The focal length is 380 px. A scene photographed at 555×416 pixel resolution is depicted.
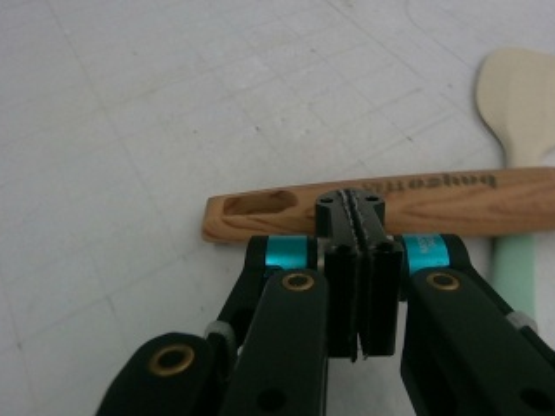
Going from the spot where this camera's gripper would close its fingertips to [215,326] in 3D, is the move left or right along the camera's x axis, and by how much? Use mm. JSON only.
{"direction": "left", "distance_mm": 29}

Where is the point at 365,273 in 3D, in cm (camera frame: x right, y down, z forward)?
(1.8, 1.3, 7.6)

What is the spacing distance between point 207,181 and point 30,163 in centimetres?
6.5

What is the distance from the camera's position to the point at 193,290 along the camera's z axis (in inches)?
4.49

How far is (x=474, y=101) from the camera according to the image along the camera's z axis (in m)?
0.155

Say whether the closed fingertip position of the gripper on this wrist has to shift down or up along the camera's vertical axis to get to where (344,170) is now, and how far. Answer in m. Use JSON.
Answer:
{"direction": "up", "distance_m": 0.020}

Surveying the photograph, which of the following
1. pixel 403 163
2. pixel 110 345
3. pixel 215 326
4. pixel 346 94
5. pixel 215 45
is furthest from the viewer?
pixel 215 45

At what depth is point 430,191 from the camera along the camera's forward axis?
11.6 centimetres

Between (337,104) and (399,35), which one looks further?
(399,35)

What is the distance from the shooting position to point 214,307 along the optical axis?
11.1 centimetres

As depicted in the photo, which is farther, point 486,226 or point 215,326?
point 486,226

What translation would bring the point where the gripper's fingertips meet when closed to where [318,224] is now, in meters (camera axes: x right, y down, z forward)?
(-0.007, -0.002, -0.015)

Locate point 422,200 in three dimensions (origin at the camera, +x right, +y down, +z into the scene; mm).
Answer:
(45, -2, 113)

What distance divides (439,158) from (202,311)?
100mm

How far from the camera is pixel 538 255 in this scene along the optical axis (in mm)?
115

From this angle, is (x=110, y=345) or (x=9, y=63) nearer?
(x=110, y=345)

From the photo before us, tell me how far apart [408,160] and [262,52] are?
0.285ft

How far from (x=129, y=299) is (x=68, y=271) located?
0.072 ft

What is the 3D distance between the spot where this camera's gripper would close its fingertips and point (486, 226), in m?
0.047

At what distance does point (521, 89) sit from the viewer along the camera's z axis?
156mm

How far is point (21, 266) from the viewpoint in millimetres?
121

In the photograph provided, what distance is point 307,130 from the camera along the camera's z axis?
0.486 feet

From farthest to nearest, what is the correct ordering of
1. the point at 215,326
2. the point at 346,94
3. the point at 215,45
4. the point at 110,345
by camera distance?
the point at 215,45 → the point at 346,94 → the point at 110,345 → the point at 215,326

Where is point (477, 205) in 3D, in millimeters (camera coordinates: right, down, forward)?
(62, -1, 112)

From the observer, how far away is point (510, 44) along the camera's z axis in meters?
0.177

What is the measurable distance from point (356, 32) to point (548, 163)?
10.8cm

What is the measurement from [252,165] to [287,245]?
5.9 centimetres
